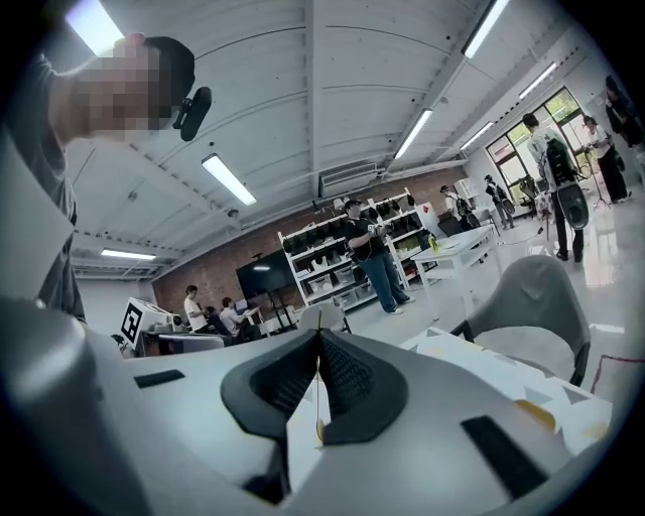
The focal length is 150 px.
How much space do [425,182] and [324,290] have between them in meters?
4.266

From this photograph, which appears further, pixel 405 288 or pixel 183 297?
pixel 183 297

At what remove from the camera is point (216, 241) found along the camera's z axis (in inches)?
133.83

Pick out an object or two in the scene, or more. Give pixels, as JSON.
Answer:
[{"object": "spoon", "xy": [318, 430]}]

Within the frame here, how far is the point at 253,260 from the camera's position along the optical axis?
3.469m

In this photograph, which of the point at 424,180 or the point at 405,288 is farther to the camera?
the point at 424,180

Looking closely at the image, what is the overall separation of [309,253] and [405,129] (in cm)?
320.6

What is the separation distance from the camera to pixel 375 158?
3.055 m

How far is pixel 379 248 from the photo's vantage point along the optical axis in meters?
2.010

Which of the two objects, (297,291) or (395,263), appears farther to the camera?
(297,291)

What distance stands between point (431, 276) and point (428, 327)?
0.612 metres

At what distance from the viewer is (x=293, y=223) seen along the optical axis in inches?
140.91

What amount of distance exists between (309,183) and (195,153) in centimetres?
235.7

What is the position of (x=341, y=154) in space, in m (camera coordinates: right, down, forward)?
(0.358, -1.966, 2.651)

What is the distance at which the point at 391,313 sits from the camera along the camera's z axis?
7.051 feet

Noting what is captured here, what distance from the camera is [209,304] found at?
3.325 m

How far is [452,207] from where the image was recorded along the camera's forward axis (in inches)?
109.33

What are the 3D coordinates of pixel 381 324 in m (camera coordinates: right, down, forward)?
(0.842, 0.989, 1.999)
